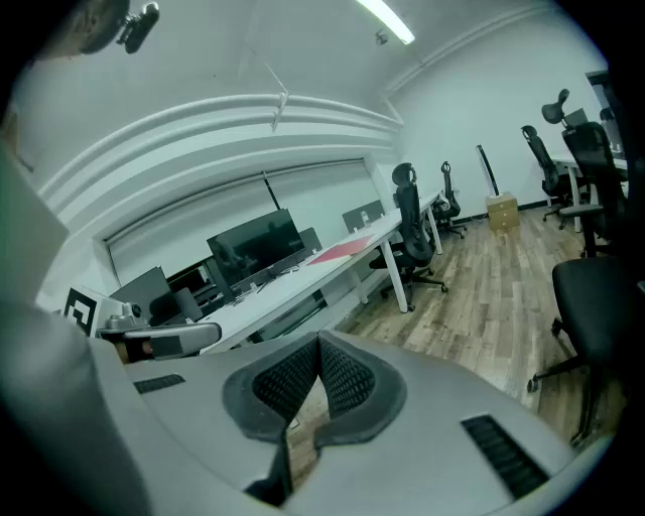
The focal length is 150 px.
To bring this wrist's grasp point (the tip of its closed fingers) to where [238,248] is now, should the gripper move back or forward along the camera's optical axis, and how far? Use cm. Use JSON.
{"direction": "forward", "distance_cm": 84.9}

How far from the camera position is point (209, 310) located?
115.8cm

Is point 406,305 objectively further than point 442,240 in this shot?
No

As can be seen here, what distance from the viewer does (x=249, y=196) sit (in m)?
1.426

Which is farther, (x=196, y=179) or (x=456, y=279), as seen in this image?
(x=456, y=279)

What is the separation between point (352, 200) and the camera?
2082 mm

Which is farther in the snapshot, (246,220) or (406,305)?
(246,220)

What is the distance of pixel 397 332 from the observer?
1056 millimetres

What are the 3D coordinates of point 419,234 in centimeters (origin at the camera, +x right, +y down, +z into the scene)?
(82.5, -17.4, 114.5)

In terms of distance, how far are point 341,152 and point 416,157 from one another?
1.654 metres

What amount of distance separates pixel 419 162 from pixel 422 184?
42.7 cm

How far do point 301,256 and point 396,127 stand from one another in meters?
2.609

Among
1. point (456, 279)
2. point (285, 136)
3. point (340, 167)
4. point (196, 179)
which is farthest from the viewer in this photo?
point (340, 167)

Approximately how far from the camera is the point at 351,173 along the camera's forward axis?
2.142m

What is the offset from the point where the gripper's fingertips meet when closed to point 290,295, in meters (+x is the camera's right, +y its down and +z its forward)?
(-0.134, 0.134, 0.574)

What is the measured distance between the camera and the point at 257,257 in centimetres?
101.6

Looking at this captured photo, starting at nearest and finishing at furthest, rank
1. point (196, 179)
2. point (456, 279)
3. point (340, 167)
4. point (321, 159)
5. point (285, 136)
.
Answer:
point (196, 179)
point (456, 279)
point (285, 136)
point (321, 159)
point (340, 167)

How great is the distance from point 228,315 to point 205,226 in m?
0.943

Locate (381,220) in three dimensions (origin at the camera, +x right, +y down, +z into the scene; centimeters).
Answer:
(70.4, -40.9, 169.5)

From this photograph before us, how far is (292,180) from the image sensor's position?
1670 mm

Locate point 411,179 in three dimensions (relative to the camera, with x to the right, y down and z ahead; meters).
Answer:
(0.731, -0.609, 1.057)

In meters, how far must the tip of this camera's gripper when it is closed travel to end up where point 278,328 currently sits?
1.611

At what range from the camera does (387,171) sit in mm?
2310

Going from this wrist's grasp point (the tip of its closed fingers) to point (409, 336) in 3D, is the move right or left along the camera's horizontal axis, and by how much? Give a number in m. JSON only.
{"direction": "right", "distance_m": 0.661}

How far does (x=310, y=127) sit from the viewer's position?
148.4 cm

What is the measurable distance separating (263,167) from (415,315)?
2.010 meters

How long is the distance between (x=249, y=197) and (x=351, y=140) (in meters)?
1.669
